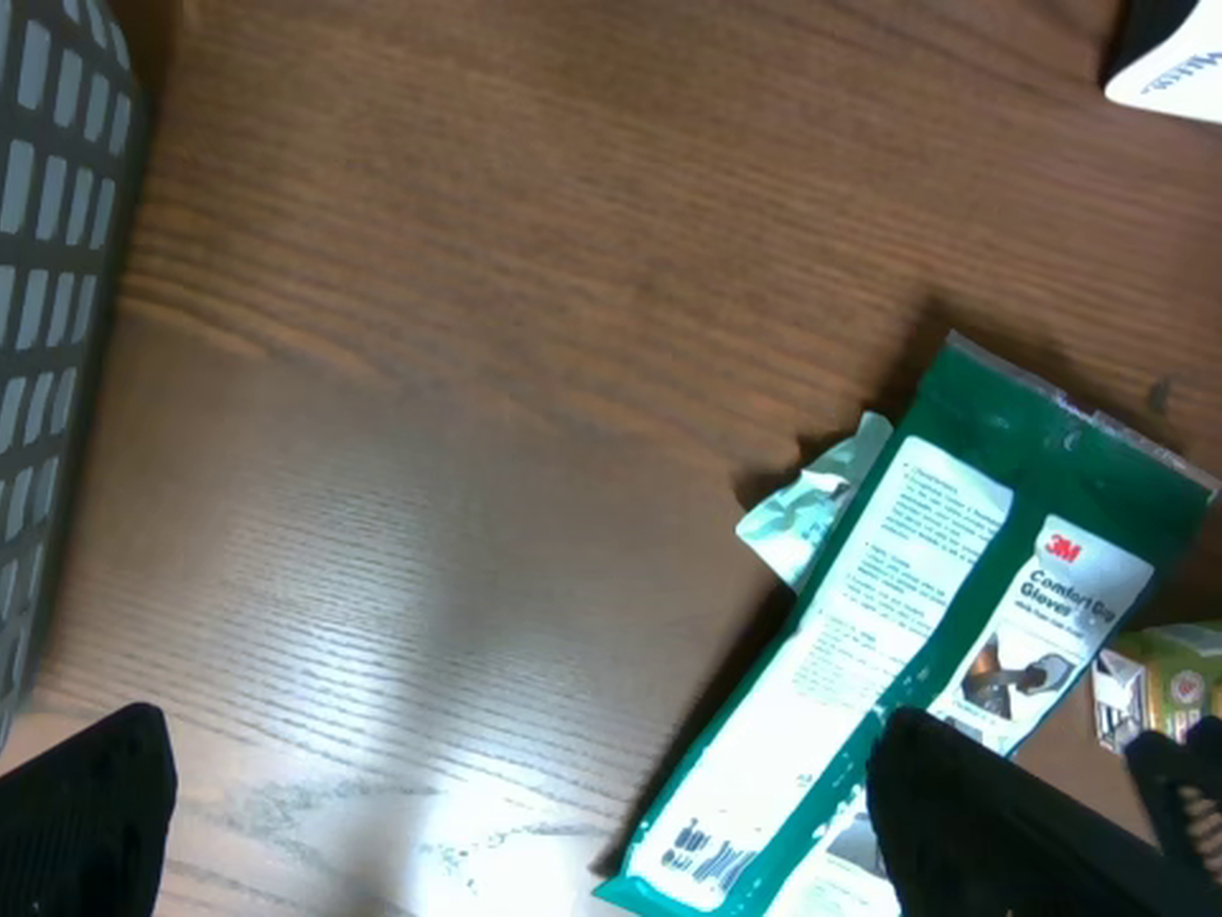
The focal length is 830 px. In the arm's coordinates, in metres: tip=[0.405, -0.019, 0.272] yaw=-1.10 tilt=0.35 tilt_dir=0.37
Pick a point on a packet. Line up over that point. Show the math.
Packet: at (1014, 531)
Spot straight below the gripper: (489, 465)
Error right in the picture ≈ 0.216 m
Error up in the picture ≈ -0.020 m
Picture right, in the arm's axes = (cos(yaw), sin(yaw)) = (cos(-1.10), sin(-1.10)) = (0.454, -0.891)
Picture up, in the arm's axes = (-sin(yaw), cos(yaw)) = (0.891, 0.454)
Move = error right × picture right + error up × picture up = 0.216 × (0.454, -0.891) + (-0.020) × (0.891, 0.454) = (0.080, -0.202) m
Target = tip + move = (0.405, -0.019) + (0.080, -0.202) = (0.485, -0.221) m
Distance to move = √(0.080² + (-0.202)²) = 0.217 m
Already lined up (within 0.02 m)? 0.217 ≥ 0.02, so no
